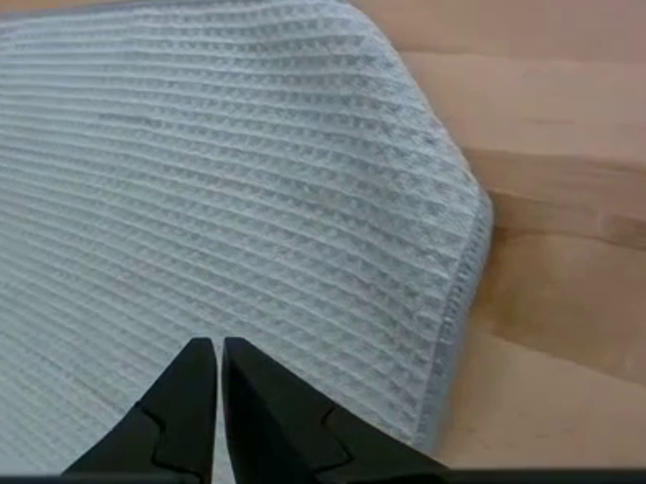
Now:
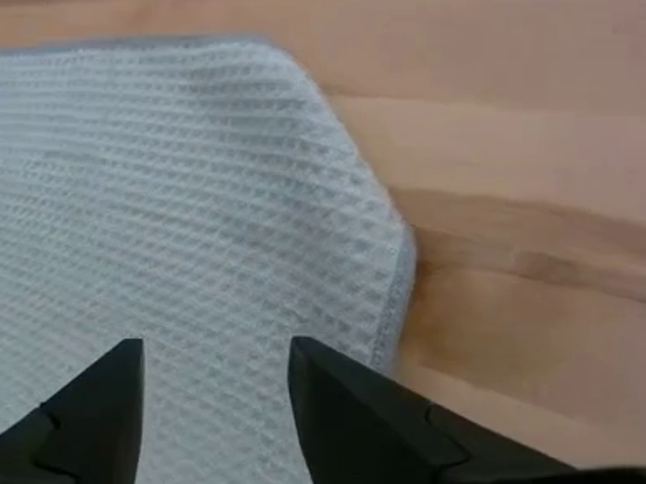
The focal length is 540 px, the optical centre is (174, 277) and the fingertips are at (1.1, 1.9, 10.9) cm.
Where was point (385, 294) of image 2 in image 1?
[455, 260]
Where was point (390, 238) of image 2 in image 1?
[465, 201]
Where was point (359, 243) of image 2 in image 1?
[429, 206]
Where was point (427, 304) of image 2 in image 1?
[501, 271]
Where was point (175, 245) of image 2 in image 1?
[232, 208]
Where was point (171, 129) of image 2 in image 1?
[229, 89]
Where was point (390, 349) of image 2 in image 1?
[461, 316]
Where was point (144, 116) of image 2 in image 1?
[201, 76]
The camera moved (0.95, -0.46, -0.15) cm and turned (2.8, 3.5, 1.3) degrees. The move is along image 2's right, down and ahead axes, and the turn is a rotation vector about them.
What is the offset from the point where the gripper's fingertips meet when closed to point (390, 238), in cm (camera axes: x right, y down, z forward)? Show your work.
In image 1: (465, 201)
Lens distortion: small
Corrected for the turn = (465, 201) rotated by (-2.8, -3.5, -1.3) degrees = (421, 224)
Shift in x = 421 - 390 = 31 px
Pixels from centre = 421 - 174 = 247 px
Depth = (focal length * move right - pixels from centre * move ahead) / shift = (540 * 0.95 - 247 * (-0.15)) / 31 = (513 - (-37.05)) / 31 = 550.05 / 31 = 17.7 cm
Right of the camera = (x - centre x) * depth / focal length = (390 - 174) * 17.7 / 540 = 7.1 cm
Down from the camera = (y - centre y) * depth / focal length = (238 - 277) * 17.7 / 540 = -1.3 cm
Offset = (right, down, depth) - fingertips = (7.1, -1.3, 17.7) - (1.1, 1.9, 10.9) = (6.0, -3.2, 6.8) cm
Would the fingertips close on that exact spot? no
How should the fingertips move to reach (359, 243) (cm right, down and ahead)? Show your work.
In image 1: (429, 206)
Lens distortion: small
Corrected for the turn = (429, 206) rotated by (-2.8, -3.5, -1.3) degrees = (387, 229)
Shift in x = 387 - 359 = 28 px
Pixels from centre = 387 - 174 = 213 px
Depth = (focal length * move right - pixels from centre * move ahead) / shift = (540 * 0.95 - 213 * (-0.15)) / 28 = (513 - (-31.95)) / 28 = 544.95 / 28 = 19.5 cm
Right of the camera = (x - centre x) * depth / focal length = (359 - 174) * 19.5 / 540 = 6.7 cm
Down from the camera = (y - centre y) * depth / focal length = (243 - 277) * 19.5 / 540 = -1.2 cm
Offset = (right, down, depth) - fingertips = (6.7, -1.2, 19.5) - (1.1, 1.9, 10.9) = (5.6, -3.1, 8.6) cm
Would the fingertips close on that exact spot? no
